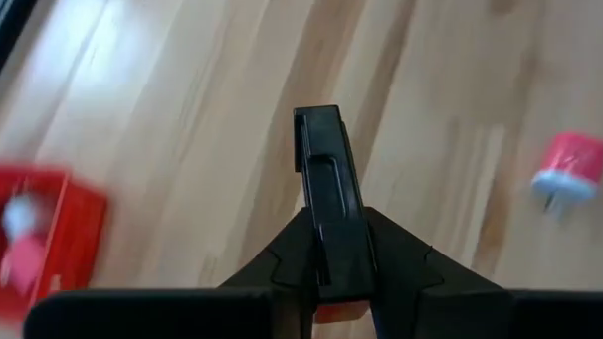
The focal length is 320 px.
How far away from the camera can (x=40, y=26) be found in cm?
35.3

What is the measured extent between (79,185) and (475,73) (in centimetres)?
32.6

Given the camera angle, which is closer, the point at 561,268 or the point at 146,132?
the point at 561,268

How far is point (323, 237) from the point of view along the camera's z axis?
83mm

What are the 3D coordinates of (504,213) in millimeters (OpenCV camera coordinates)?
(142, 31, 222)

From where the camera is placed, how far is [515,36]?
24.8 centimetres

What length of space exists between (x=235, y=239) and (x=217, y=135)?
9.0cm

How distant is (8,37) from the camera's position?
0.353m

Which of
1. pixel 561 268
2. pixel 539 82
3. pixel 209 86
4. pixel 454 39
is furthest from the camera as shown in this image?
pixel 209 86

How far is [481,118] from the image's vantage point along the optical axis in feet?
0.787

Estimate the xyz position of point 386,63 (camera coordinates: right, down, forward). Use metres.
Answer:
(0.070, -0.088, 0.265)

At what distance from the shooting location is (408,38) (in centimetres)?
26.5

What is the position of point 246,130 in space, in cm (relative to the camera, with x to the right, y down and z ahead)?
(-4.7, -3.3, 27.6)

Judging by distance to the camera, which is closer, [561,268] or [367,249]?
[367,249]

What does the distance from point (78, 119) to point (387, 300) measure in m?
0.349

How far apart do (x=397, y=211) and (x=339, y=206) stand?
6.35 inches

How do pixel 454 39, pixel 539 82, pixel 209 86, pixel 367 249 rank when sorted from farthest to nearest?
pixel 209 86, pixel 454 39, pixel 539 82, pixel 367 249

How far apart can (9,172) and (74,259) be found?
0.280 feet

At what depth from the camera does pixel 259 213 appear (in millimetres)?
258

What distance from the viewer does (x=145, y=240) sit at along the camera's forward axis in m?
0.272

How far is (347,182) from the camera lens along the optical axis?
0.092 meters

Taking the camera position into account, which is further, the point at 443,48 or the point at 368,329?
the point at 443,48

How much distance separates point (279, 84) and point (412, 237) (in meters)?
0.224
